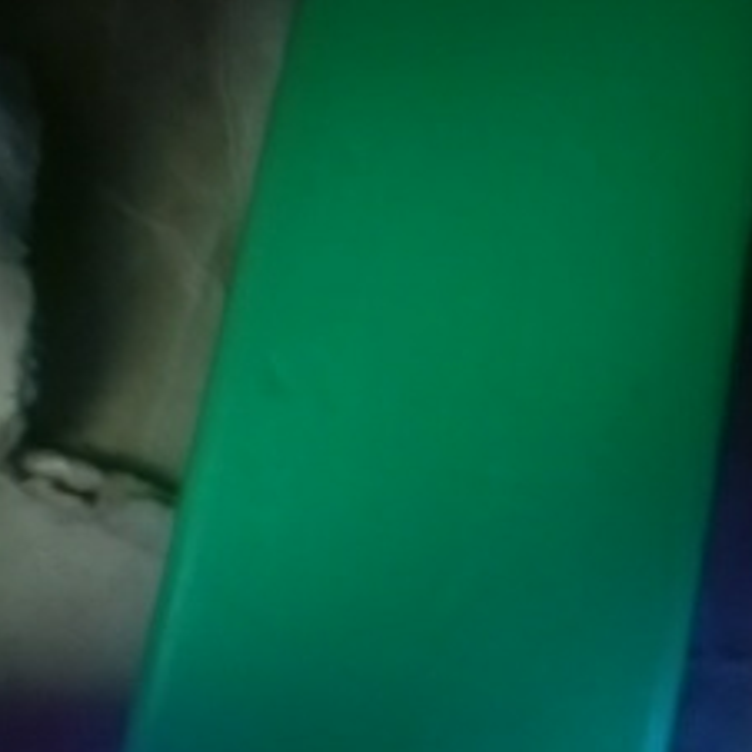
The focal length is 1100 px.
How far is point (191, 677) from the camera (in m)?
0.060
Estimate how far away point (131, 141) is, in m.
0.077
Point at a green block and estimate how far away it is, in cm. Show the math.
Position in the image: (417, 650)
Edge pixels: (222, 339), (716, 432)
Apparent span = sqrt((716 - 222)**2 + (432 - 339)**2) = 503 px
True span ~ 2.8 cm
Distance = focal length * true span / apparent span = 1100 * 2.8 / 503 = 6.1 cm
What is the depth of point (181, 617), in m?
0.061
